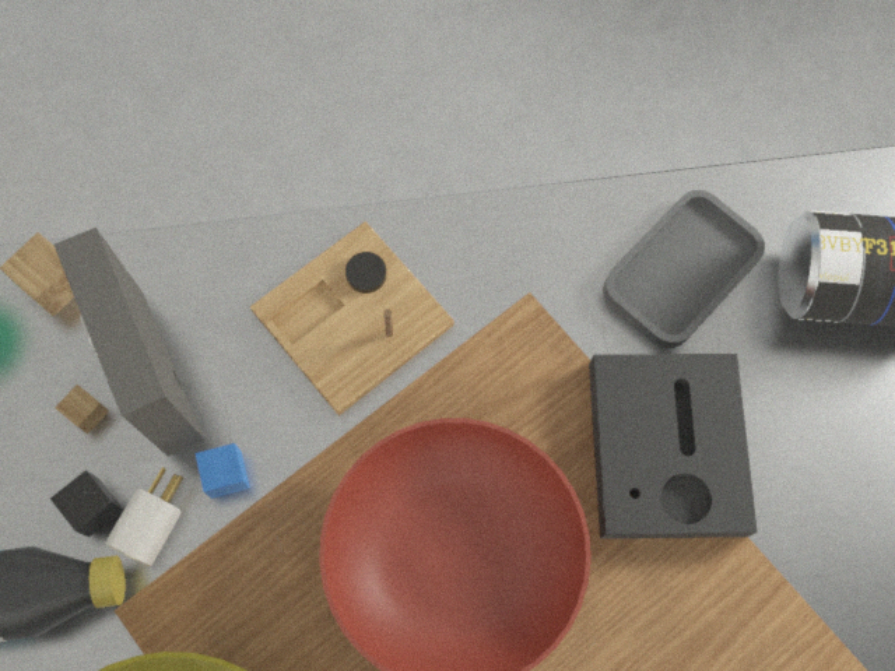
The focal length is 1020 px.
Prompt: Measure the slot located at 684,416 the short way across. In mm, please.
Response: 11

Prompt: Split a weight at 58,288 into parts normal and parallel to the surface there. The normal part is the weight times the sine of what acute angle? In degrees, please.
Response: 1

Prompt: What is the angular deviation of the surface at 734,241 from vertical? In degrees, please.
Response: 89

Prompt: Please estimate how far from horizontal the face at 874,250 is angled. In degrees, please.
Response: 4

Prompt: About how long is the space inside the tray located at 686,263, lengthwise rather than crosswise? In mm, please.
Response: 101

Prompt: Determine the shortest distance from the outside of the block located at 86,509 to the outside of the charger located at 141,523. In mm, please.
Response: 8

